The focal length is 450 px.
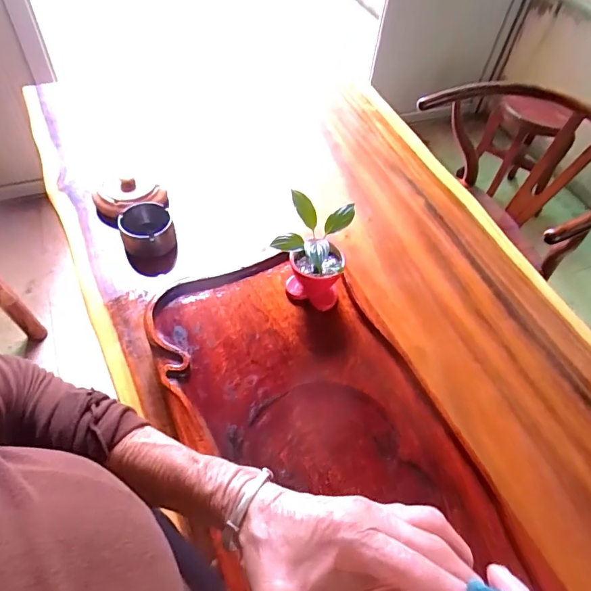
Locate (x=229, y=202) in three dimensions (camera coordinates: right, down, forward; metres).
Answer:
(-0.208, -0.293, 1.428)

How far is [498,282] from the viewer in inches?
33.03

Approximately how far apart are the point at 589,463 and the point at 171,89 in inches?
42.34

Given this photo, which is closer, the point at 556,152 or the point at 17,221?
the point at 556,152

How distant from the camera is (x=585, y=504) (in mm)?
583

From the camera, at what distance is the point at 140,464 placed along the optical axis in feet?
1.025

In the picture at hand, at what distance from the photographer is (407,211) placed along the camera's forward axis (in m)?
0.911

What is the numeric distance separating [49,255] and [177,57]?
42.51 inches

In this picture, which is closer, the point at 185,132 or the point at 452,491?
the point at 452,491

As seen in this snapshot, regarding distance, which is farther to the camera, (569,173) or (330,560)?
(569,173)

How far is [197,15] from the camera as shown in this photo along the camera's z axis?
716 mm

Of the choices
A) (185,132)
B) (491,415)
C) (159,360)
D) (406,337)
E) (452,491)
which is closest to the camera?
(452,491)

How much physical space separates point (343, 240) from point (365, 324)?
0.866ft

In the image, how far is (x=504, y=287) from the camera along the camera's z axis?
827 mm

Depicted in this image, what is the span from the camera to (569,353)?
2.403ft

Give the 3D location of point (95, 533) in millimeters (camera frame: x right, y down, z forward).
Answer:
(-87, 104, 197)

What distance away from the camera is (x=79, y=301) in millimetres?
1544

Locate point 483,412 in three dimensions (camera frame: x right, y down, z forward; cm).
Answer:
(27.0, 16.9, 65.0)

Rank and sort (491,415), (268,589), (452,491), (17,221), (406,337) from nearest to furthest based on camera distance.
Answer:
1. (268,589)
2. (452,491)
3. (491,415)
4. (406,337)
5. (17,221)

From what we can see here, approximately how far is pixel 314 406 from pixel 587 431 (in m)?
0.409

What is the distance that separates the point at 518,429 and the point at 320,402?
0.299m

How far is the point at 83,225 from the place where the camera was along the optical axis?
0.772 meters
